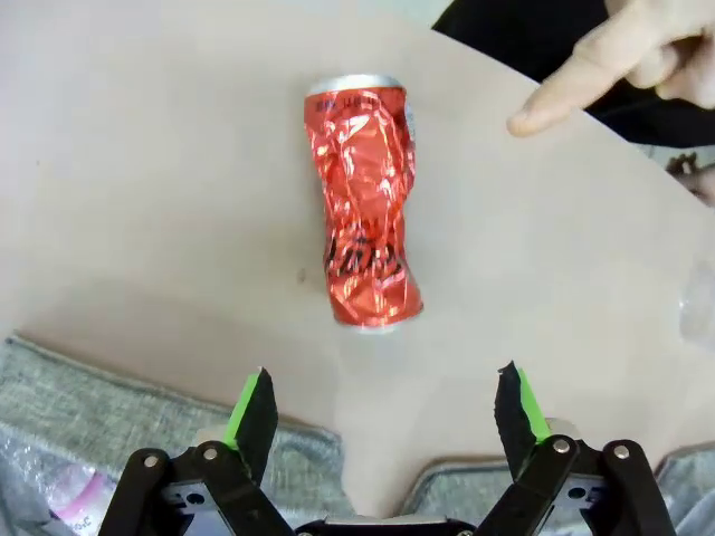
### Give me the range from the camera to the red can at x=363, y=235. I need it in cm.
about 19.7 centimetres

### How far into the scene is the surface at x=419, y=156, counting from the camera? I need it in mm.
about 236 millimetres

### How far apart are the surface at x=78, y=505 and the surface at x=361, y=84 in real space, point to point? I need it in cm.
about 31.9 centimetres

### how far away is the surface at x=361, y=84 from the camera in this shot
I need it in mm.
about 174 millimetres

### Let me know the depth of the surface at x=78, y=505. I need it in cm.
about 19.9 centimetres

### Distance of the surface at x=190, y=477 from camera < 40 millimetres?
no

